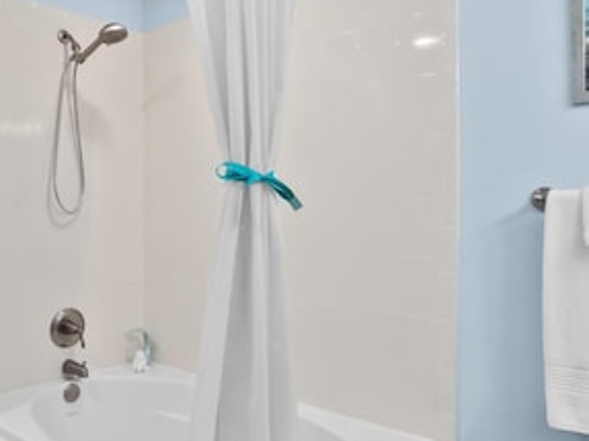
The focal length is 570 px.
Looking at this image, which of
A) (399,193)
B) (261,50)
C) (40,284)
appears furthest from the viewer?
(40,284)

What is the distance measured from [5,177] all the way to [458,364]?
186 centimetres

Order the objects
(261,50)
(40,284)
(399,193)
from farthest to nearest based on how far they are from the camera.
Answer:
(40,284)
(399,193)
(261,50)

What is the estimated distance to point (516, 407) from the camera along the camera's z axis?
1.77m

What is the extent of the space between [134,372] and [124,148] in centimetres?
107

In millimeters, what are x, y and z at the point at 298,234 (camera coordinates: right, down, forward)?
(5, 55, 2139)

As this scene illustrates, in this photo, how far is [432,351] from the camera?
189 centimetres

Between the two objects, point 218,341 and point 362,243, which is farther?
point 362,243

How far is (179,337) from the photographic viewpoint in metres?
2.62

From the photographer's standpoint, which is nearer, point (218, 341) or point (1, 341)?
point (218, 341)

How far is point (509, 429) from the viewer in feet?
5.84

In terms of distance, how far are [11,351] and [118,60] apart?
1.41 metres

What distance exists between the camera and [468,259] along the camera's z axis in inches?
72.8

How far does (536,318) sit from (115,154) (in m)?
1.91

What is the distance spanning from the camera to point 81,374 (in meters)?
2.33

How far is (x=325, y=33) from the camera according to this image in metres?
2.09

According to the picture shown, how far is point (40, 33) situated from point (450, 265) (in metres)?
1.90

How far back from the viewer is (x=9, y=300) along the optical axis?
7.37 feet

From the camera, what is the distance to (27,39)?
2.28m

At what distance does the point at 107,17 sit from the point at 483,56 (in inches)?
68.3

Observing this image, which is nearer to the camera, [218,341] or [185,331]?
[218,341]

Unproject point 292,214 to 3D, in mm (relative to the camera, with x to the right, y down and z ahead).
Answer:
(-18, -22, 2148)

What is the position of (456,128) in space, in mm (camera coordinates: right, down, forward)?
(499, -290, 1847)
